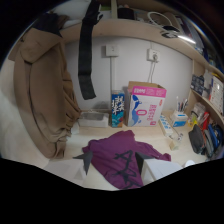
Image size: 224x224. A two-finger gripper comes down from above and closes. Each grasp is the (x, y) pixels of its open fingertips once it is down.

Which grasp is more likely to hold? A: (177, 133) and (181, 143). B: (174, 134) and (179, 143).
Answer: A

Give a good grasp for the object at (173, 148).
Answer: [[176, 135], [182, 140]]

